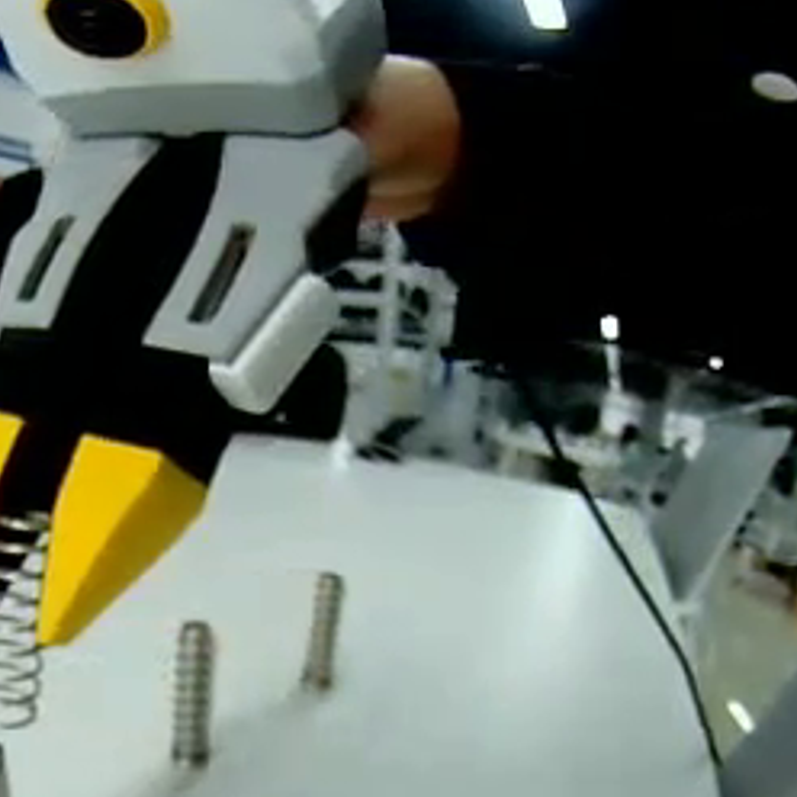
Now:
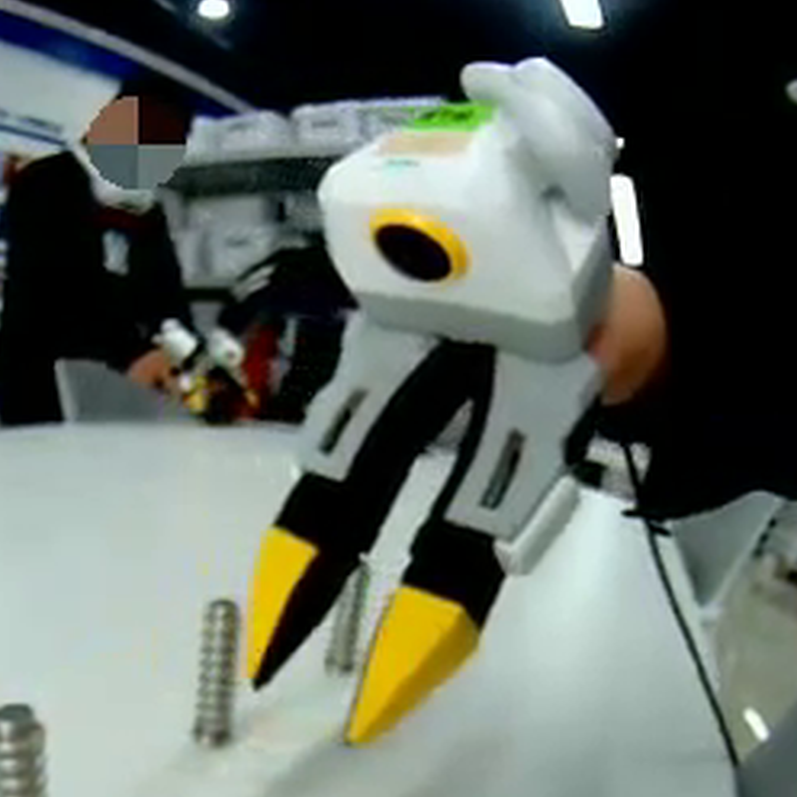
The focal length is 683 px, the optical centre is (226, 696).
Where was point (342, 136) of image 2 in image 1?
hidden
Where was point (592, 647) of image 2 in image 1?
[569, 649]
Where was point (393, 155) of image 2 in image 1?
moved
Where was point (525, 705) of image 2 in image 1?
[502, 710]
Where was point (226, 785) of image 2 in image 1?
out of view
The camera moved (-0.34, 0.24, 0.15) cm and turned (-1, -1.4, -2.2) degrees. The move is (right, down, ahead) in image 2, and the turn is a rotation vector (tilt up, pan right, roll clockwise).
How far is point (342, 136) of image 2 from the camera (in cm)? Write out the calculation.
In image 1: hidden, so can't triangulate
Estimated depth ≈ 181.4 cm
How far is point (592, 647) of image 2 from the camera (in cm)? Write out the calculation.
In image 1: (569, 649)
Lens distortion: too large to triangulate
Estimated depth ≈ 42.5 cm
